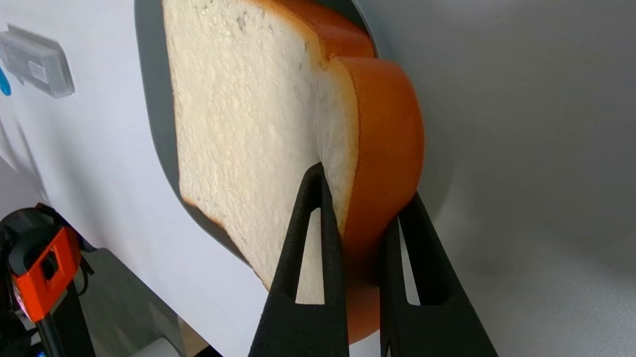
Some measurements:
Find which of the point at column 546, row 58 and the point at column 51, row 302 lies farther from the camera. The point at column 51, row 302.
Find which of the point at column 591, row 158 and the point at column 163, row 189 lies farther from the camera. The point at column 163, row 189.
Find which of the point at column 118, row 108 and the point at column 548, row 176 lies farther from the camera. The point at column 118, row 108.
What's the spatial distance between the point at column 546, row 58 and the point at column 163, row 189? ~24.3 centimetres.
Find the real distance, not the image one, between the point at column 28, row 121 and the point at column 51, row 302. ~26.3 centimetres.
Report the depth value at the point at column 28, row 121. ~45.9 centimetres.
